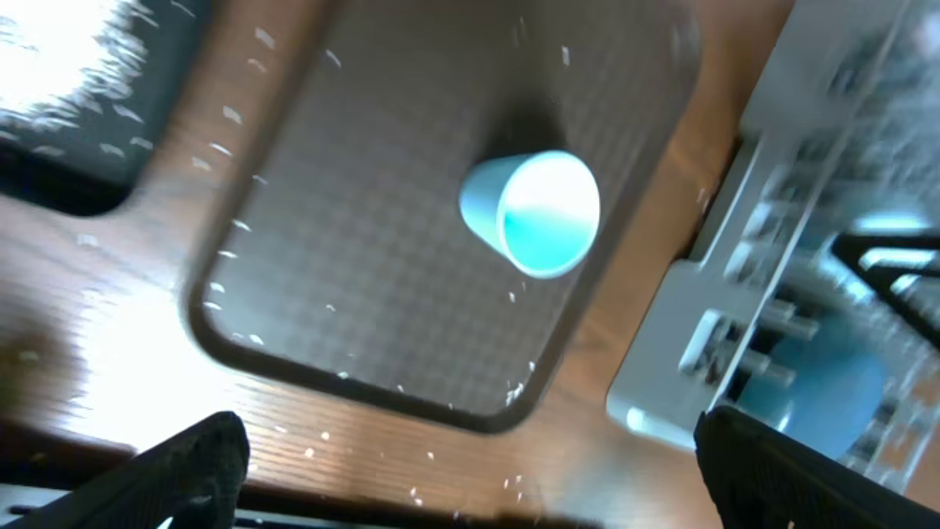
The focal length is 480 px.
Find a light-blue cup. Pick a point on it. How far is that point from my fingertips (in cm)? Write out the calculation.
Where the fingertips would meet: pixel (468, 434), depth: about 9.5 cm
Light-blue cup: pixel (530, 197), depth: about 33.9 cm
Ahead = object depth - fingertip depth = 33.9 - 9.5 = 24.4 cm
Right of the fingertips: about 4.2 cm
Down from the fingertips: about -8.2 cm
Straight-line distance = sqrt(ahead^2 + right^2 + down^2) = sqrt(24.4^2 + 4.2^2 + (-8.2)^2) = 26.1 cm
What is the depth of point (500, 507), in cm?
45.7
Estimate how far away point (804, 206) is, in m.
0.406
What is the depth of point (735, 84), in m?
0.470
